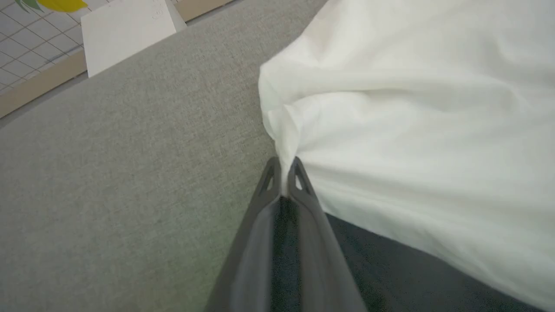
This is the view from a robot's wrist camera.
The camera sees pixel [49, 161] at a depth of 157 mm.
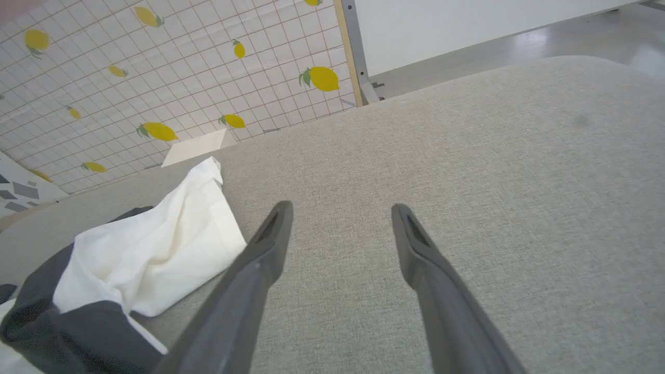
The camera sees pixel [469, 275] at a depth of 176 mm.
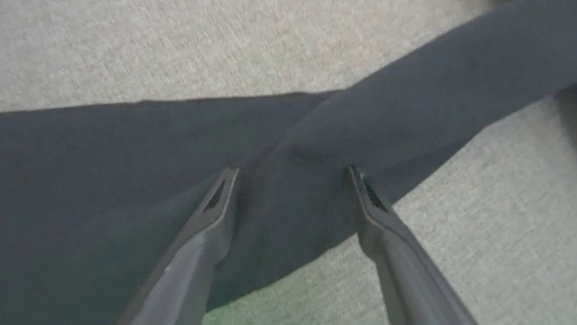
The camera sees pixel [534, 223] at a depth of 130 mm.
